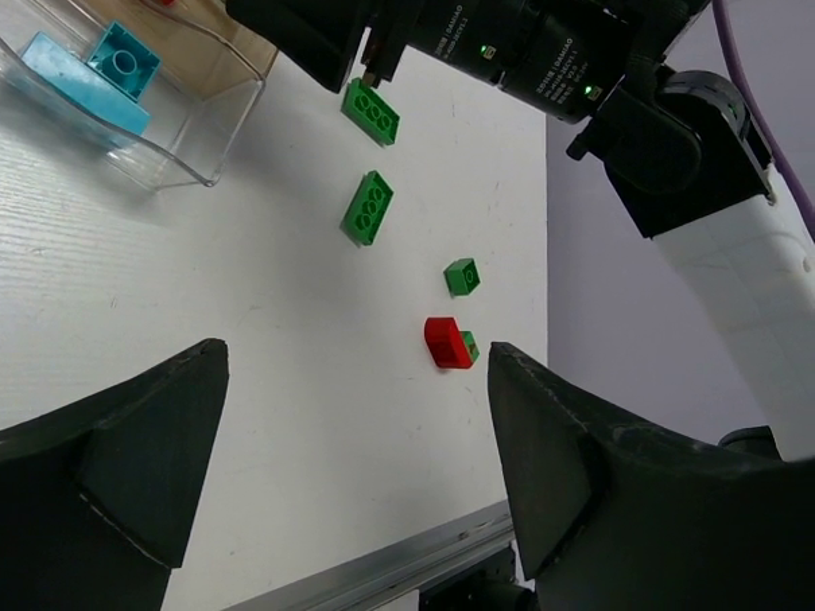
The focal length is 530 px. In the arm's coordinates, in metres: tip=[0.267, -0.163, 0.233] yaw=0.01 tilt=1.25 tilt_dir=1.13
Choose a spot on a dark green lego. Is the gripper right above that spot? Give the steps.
Dark green lego: at (364, 106)
Where the gripper would land: (45, 358)
Error right in the picture ≈ 0.237 m
Error up in the picture ≈ 0.233 m
Picture right, in the arm's axes = (cos(yaw), sin(yaw)) = (cos(0.01), sin(0.01)) = (1.000, 0.010)
Picture up, in the arm's axes = (-sin(yaw), cos(yaw)) = (-0.010, 1.000)
Move = error right × picture right + error up × picture up = 0.237 × (1.000, 0.010) + 0.233 × (-0.010, 1.000) = (0.235, 0.235) m
Target = tip + move = (0.267, -0.163) + (0.235, 0.235) = (0.502, 0.072) m
Length of the move = √(0.235² + 0.235²) = 0.332 m
Lined up (within 0.02 m)? 0.332 ≥ 0.02, so no
